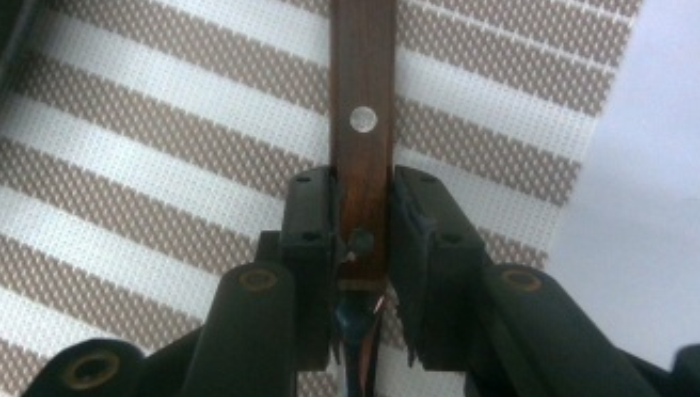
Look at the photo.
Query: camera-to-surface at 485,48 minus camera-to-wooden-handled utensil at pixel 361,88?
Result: 0.022 m
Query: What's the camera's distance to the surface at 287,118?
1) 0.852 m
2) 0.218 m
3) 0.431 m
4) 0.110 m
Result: 4
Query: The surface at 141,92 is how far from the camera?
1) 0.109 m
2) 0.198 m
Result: 1
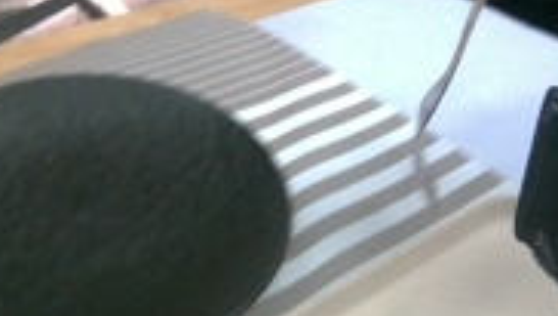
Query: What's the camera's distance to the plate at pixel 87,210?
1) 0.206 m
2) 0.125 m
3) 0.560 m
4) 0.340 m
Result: 4
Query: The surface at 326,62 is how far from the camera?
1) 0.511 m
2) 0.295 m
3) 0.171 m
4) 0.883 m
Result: 1
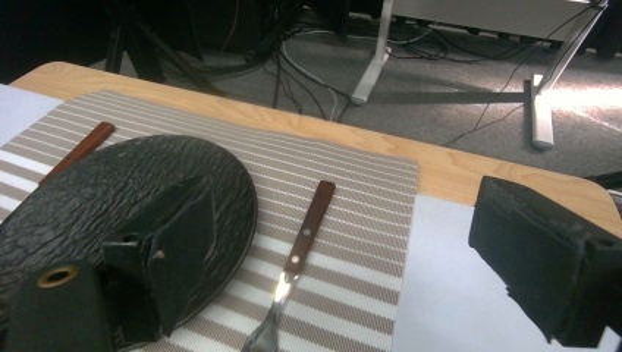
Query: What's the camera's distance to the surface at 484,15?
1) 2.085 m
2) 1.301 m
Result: 2
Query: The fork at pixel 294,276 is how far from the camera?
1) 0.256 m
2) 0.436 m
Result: 1
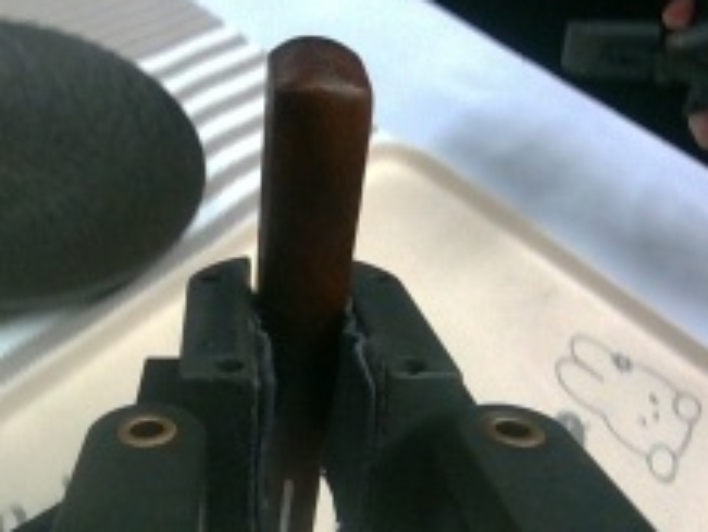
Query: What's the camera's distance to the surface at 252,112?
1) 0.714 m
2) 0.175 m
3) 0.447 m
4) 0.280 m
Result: 3
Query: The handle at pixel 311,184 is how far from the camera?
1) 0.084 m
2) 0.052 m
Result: 1
